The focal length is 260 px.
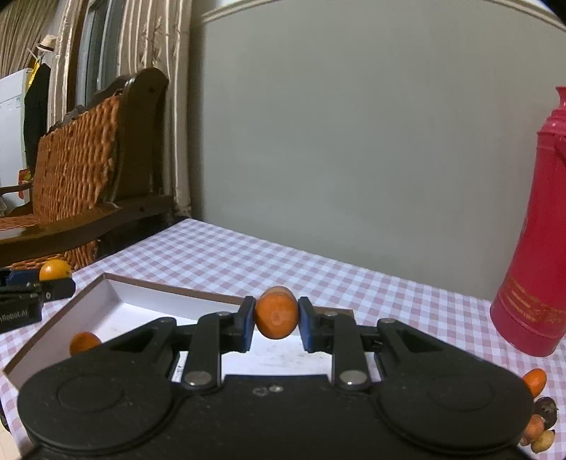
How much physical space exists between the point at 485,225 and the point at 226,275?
0.444m

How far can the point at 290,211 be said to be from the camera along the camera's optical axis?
1.788ft

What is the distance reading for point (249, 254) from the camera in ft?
1.591

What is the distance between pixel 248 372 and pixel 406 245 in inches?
13.63

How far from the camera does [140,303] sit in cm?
31.3

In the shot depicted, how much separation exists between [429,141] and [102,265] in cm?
61.0

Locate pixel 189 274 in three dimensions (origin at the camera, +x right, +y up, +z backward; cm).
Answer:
(-14.3, -5.5, -41.1)

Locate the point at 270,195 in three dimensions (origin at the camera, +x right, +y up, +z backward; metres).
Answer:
(-0.013, 0.094, -0.560)

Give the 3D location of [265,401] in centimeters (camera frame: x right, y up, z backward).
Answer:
(-0.2, -3.5, -5.0)

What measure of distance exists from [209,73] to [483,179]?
0.626 meters

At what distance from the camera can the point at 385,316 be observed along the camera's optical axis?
328 millimetres

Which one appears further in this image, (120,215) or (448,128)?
(120,215)

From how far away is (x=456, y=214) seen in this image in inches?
14.43

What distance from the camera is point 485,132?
0.295 meters

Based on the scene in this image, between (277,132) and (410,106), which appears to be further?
(277,132)

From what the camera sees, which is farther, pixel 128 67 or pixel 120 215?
pixel 128 67

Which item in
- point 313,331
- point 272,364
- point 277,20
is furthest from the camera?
point 277,20

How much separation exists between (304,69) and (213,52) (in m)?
0.264

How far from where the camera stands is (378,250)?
467mm

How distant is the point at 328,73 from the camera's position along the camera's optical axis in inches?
15.94

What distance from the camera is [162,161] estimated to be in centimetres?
61.8

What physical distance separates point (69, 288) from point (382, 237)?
0.470 metres

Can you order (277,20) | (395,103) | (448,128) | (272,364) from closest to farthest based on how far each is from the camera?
(272,364) → (448,128) → (395,103) → (277,20)
